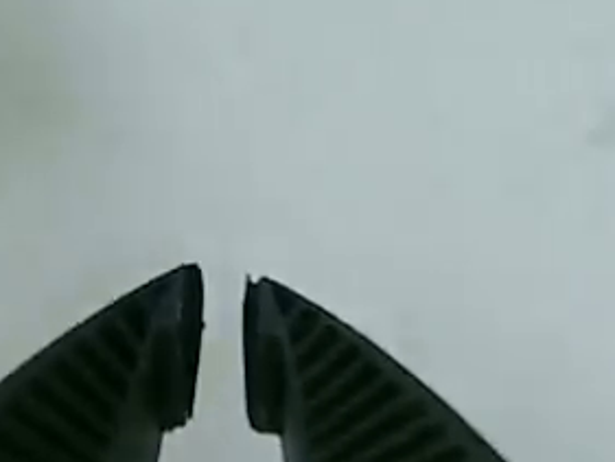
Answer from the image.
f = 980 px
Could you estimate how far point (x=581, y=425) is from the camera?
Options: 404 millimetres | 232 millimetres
232 millimetres
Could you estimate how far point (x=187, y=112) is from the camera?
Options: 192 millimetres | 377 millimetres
192 millimetres
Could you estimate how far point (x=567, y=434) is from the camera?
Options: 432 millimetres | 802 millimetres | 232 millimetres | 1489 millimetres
232 millimetres
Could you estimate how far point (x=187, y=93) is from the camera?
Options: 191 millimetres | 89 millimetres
191 millimetres
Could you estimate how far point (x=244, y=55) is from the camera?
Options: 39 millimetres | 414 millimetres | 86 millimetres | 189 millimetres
189 millimetres
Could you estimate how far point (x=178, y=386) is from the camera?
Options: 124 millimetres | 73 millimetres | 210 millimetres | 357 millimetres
124 millimetres
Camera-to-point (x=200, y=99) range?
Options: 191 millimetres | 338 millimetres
191 millimetres
